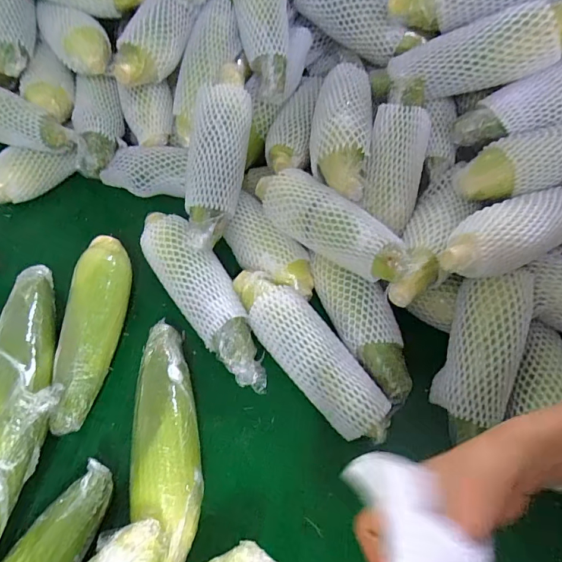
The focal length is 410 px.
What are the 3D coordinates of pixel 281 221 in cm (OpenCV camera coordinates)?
(-0.1, -7.3, 51.2)

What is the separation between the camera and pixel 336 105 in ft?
1.709

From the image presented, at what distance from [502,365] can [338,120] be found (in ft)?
1.091

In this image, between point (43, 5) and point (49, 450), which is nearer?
point (49, 450)

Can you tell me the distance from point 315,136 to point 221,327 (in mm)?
264

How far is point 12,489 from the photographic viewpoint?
31.7 cm

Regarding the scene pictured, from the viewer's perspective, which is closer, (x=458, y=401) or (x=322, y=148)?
(x=458, y=401)

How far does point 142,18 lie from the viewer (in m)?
0.547

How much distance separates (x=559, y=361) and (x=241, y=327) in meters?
0.348

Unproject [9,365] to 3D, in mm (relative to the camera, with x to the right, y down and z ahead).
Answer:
(-274, 85, 397)

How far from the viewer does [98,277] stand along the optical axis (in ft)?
1.537

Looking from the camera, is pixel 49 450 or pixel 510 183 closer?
pixel 49 450

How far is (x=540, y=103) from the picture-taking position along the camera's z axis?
1.629 feet

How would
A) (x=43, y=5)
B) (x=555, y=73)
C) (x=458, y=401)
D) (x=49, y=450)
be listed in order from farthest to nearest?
(x=43, y=5) > (x=555, y=73) > (x=458, y=401) > (x=49, y=450)

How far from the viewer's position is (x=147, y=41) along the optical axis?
54.7 cm

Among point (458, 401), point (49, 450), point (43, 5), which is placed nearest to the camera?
point (49, 450)

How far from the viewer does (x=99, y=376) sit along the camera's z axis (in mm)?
425

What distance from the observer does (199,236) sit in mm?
494

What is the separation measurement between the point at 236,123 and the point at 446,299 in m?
0.339

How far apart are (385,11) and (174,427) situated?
1.935 feet

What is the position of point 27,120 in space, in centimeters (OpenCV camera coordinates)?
(-34.1, -21.4, 54.1)

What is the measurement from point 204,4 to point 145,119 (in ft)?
0.564

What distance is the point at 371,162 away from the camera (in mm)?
507
